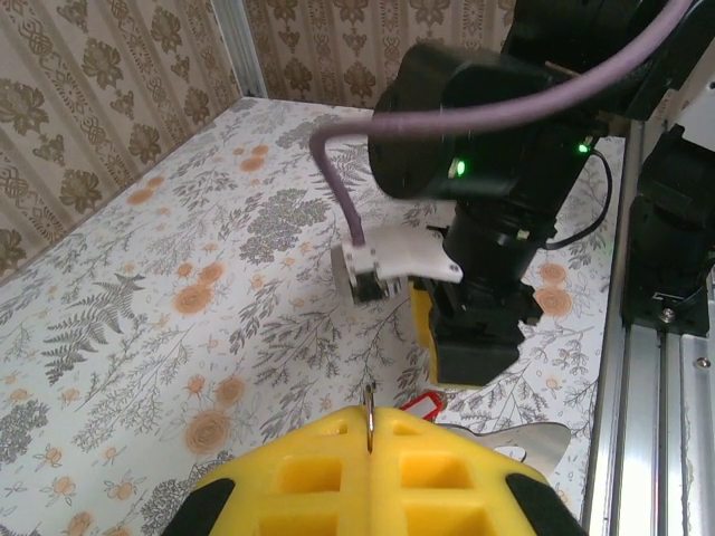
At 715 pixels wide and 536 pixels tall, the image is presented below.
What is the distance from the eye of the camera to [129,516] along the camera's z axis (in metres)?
0.35

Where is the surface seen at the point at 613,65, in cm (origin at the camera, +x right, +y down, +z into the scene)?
(10.4, -8.4, 17.7)

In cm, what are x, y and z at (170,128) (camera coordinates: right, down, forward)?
(-35.3, -25.8, 79.9)

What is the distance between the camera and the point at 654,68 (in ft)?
0.62

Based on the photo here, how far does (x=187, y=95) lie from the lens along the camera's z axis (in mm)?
816

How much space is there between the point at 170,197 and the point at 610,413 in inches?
25.02

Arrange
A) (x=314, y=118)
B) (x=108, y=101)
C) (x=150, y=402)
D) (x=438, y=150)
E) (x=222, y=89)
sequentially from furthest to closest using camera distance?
(x=222, y=89), (x=314, y=118), (x=108, y=101), (x=150, y=402), (x=438, y=150)

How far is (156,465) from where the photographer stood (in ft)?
1.24

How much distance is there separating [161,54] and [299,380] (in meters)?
0.65

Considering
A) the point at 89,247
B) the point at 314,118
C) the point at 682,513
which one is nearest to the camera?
the point at 682,513

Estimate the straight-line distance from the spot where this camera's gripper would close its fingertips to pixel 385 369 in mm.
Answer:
332

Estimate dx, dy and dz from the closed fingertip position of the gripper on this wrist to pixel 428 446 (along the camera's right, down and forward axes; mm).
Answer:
(9, -5, -21)

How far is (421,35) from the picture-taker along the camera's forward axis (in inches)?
28.49

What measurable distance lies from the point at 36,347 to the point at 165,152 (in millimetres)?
435

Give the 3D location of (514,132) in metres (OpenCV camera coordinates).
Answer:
(0.071, -0.063, 0.201)

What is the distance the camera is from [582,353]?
0.41 metres

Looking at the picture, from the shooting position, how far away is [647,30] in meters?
0.18

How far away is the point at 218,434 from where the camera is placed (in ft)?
1.28

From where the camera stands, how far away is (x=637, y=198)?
0.53 metres

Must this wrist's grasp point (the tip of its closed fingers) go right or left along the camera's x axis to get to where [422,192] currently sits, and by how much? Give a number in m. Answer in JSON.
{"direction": "right", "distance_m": 0.026}

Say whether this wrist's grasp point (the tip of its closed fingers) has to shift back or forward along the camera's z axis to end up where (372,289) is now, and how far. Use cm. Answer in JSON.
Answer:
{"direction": "forward", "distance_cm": 17.6}

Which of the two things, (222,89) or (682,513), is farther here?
(222,89)

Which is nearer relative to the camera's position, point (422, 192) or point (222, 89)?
point (422, 192)

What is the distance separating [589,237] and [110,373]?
553mm

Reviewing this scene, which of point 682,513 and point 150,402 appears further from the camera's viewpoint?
point 150,402

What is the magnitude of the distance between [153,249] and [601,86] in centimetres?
55.8

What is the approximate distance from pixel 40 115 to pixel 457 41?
2.077 feet
